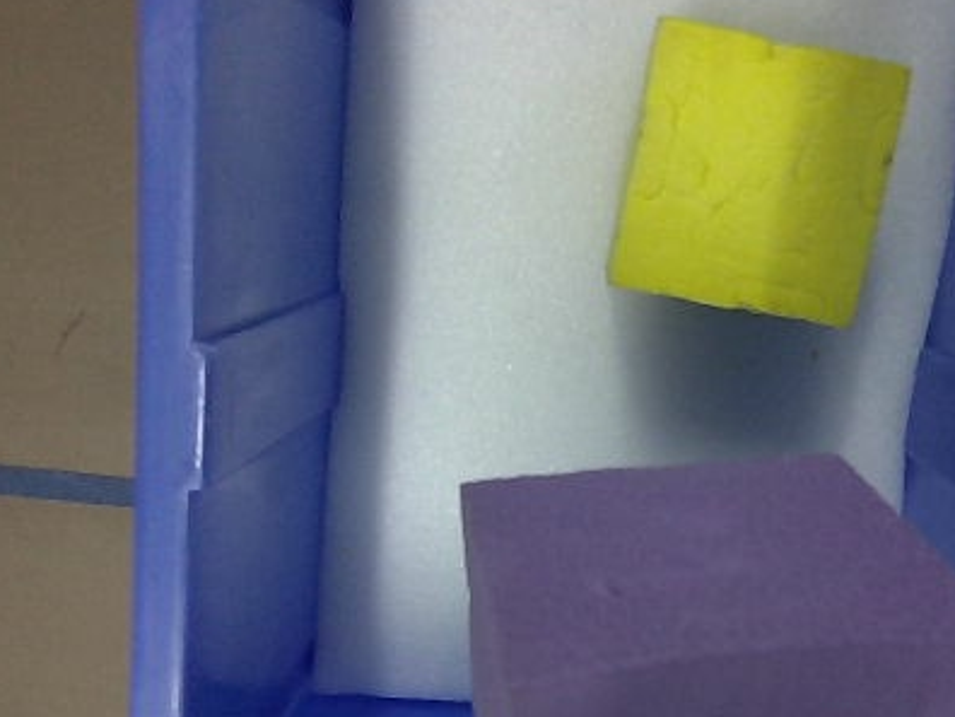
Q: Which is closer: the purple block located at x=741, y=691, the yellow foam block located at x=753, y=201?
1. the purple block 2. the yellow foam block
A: 1. the purple block
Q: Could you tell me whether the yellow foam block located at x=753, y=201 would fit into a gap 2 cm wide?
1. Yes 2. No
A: 2. No
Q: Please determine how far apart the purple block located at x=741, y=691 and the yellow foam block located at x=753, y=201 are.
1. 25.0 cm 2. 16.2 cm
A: 2. 16.2 cm
